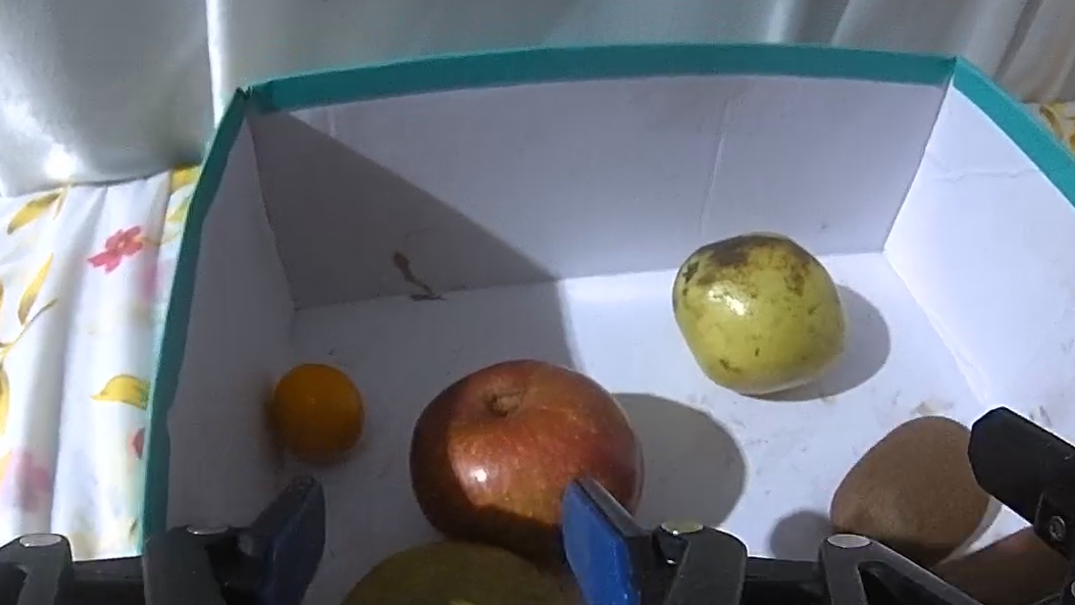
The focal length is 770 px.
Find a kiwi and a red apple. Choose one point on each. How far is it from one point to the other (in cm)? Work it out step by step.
Kiwi: at (910, 494), depth: about 19.4 cm
Red apple: at (497, 453), depth: about 19.6 cm
Difference across the image: about 12.8 cm
Depth difference = 19.6 - 19.4 = 0.2 cm
Straight-line distance = sqrt(difference across the image^2 + depth difference^2) = sqrt(12.8^2 + 0.2^2) = 12.8 cm
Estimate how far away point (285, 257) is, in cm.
28.8
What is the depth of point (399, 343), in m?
0.29
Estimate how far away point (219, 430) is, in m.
0.18
